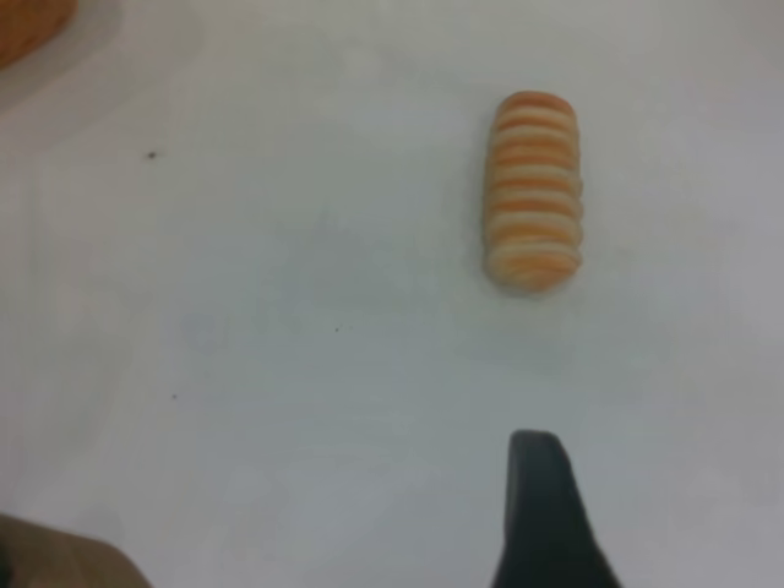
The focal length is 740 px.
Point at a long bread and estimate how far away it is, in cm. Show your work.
Location: (533, 190)
Opposite edges: (483, 192), (582, 192)
Size in pixels = 582 - 483 = 99 px
Actual size ≈ 6.3 cm
Depth = focal length * actual size / size in pixels = 740 * 6.3 / 99 = 47.1 cm
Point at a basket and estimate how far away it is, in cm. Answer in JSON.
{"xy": [25, 25], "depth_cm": 50.4}
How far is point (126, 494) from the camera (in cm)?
41.4
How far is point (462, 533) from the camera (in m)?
0.418
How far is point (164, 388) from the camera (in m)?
0.439
